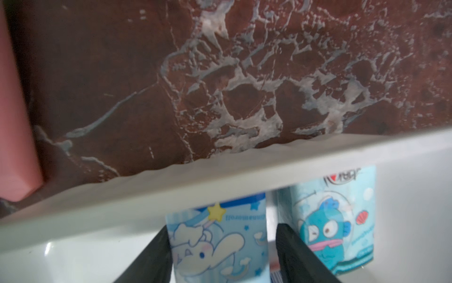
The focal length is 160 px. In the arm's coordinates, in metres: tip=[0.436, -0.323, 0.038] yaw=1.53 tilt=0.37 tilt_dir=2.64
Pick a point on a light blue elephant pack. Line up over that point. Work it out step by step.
Light blue elephant pack: at (214, 255)
Where the gripper would land: (225, 230)
Gap right in the picture: about -0.009 m
Gap up in the picture: about 0.002 m
Picture right, in the arm's axes = (cos(yaw), sin(yaw)) = (cos(1.53), sin(1.53)) = (0.041, 0.999)
Picture up, in the arm's axes = (-sin(yaw), cos(yaw)) = (-0.999, 0.041)
Move = gap right * picture right + gap up * picture up = -0.009 * (0.041, 0.999) + 0.002 * (-0.999, 0.041) = (-0.002, -0.009) m
New position = tip + move = (0.436, -0.323) + (-0.002, -0.009) = (0.434, -0.332) m
Length of the move = sqrt((-0.002)^2 + (-0.009)^2) = 0.009 m
Lined up already (within 0.02 m)? 0.009 < 0.02, so yes
